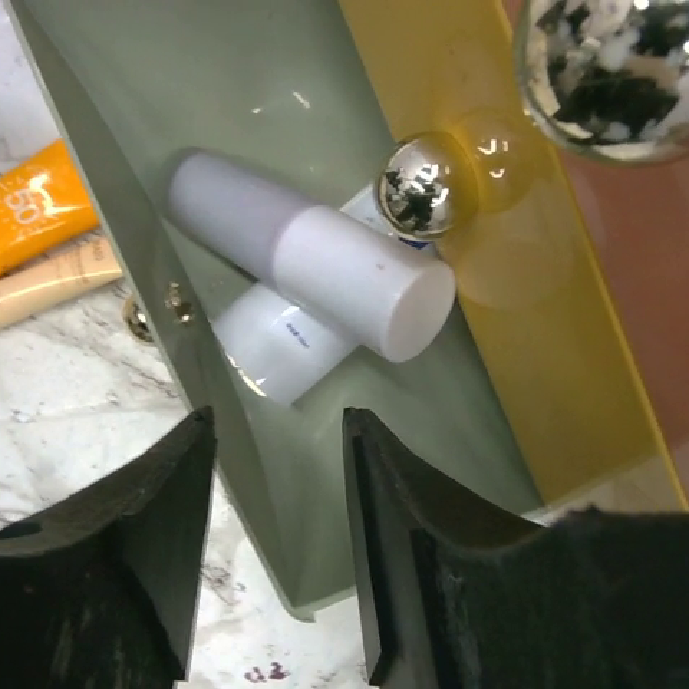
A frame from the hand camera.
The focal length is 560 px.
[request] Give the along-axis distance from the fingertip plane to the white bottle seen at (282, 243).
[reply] 6.0 centimeters
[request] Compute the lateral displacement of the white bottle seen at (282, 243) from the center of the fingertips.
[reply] left 0.1 centimeters
